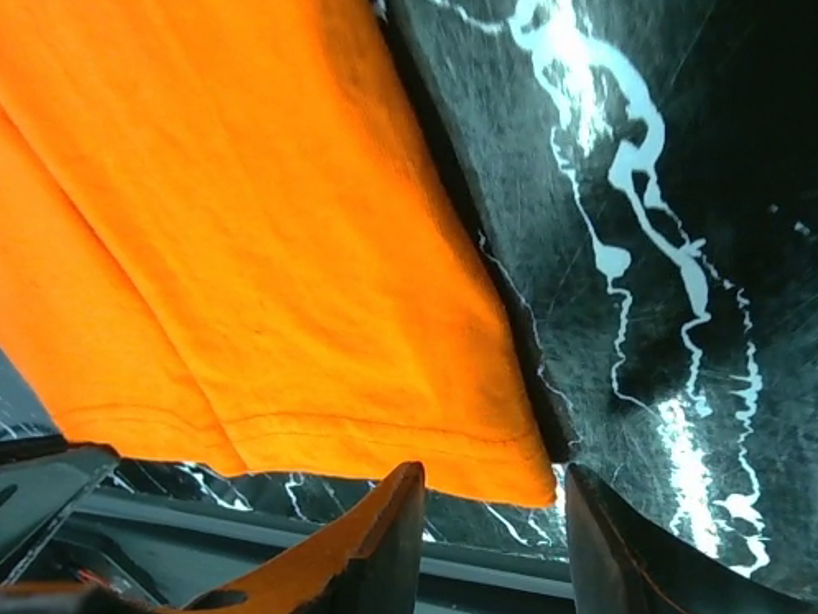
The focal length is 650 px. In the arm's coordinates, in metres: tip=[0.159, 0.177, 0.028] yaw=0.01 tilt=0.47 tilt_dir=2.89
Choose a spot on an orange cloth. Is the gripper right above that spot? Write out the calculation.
Orange cloth: at (224, 269)
Going straight down, the gripper lands at: (518, 439)
Error right in the picture ≈ -0.081 m
Error up in the picture ≈ 0.029 m
Picture right, in the arm's axes = (cos(yaw), sin(yaw)) = (cos(0.01), sin(0.01)) = (1.000, 0.010)
Picture up, in the arm's axes = (-sin(yaw), cos(yaw)) = (-0.010, 1.000)
Move = error right * picture right + error up * picture up = -0.081 * (1.000, 0.010) + 0.029 * (-0.010, 1.000) = (-0.081, 0.028) m
New position = tip + move = (0.159, 0.177) + (-0.081, 0.028) = (0.078, 0.205) m
Distance to move = sqrt((-0.081)^2 + 0.028^2) = 0.086 m
Lined up (within 0.02 m)? 0.086 >= 0.02, so no
